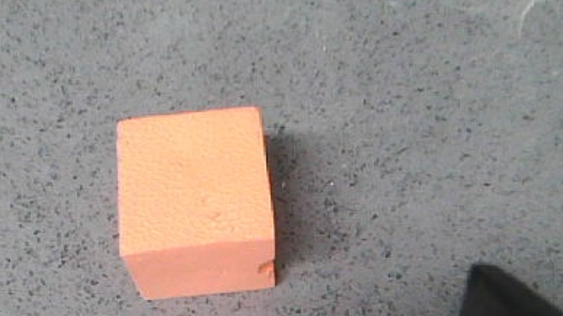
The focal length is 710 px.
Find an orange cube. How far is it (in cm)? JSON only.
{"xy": [194, 181], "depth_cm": 28.4}
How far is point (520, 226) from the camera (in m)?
0.334
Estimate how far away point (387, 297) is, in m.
0.320
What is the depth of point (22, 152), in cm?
36.5
